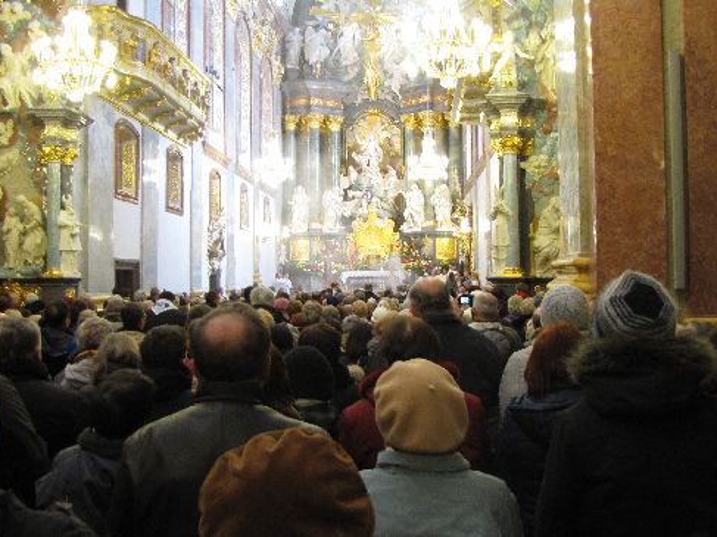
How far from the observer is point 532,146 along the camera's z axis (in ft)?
56.2

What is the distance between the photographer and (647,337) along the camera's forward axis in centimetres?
268

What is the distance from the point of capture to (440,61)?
44.7ft

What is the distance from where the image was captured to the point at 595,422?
2.60 metres

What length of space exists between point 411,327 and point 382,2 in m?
37.0

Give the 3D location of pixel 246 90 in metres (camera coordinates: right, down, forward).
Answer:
(-3.88, -6.17, 31.95)

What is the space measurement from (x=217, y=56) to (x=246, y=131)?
17.5ft

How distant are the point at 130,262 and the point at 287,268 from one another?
64.2ft

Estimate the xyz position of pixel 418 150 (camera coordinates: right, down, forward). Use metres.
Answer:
(2.60, -5.09, 40.08)

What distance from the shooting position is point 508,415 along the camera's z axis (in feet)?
11.6

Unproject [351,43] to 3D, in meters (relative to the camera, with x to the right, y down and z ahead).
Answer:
(-0.32, -9.79, 40.23)

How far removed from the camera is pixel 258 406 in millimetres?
2917

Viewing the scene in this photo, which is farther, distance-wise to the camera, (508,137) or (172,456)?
(508,137)

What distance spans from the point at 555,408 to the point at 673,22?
15.2 ft

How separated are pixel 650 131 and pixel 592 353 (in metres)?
4.75

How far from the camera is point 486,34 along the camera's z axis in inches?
552

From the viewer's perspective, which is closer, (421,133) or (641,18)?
(641,18)

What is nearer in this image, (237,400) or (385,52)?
(237,400)

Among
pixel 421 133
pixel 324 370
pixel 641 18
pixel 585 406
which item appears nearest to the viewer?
pixel 585 406

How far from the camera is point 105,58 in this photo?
12.9 meters

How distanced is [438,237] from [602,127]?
30.5 meters

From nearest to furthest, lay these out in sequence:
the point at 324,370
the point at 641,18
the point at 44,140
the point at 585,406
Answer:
the point at 585,406
the point at 324,370
the point at 641,18
the point at 44,140

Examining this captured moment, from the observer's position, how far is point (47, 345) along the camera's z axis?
6.68 meters
